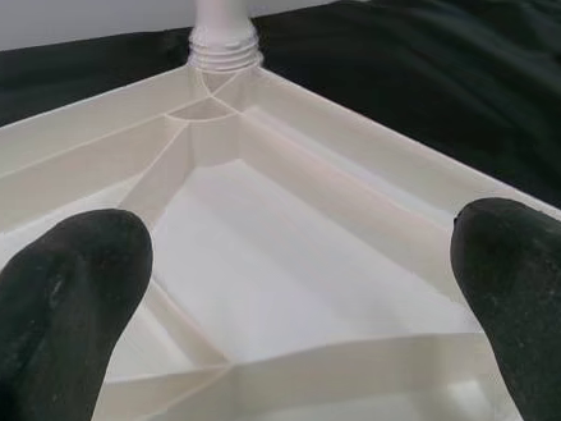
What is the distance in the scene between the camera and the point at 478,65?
1.393 feet

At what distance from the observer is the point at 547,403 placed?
7.8 cm

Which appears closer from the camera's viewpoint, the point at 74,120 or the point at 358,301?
the point at 358,301

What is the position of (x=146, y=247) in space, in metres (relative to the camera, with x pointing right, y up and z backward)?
(-0.026, -0.007, -0.100)

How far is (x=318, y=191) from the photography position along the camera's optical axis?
11.59 inches

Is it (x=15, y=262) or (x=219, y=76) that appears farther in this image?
(x=219, y=76)

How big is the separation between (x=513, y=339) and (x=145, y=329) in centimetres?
16.4

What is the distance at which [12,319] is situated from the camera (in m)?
0.061

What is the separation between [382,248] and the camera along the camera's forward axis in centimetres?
25.7

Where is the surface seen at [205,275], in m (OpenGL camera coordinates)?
(-0.035, -0.030, -0.240)

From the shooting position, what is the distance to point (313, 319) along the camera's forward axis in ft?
0.732

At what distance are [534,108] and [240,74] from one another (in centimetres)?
21.0

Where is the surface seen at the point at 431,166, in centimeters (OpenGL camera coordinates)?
(8.2, 2.4, -28.9)

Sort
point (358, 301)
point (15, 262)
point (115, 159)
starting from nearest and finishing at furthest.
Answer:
point (15, 262)
point (358, 301)
point (115, 159)

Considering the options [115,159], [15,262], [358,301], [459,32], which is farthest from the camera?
[459,32]

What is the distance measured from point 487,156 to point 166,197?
0.633 feet

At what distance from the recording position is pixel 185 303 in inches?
8.85

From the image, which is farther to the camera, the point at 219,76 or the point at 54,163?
the point at 219,76

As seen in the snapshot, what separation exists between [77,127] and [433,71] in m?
0.276

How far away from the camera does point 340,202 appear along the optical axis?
0.285m

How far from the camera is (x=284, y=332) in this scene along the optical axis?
0.710 ft

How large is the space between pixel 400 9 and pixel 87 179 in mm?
379

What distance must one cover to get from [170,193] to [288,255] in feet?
0.263
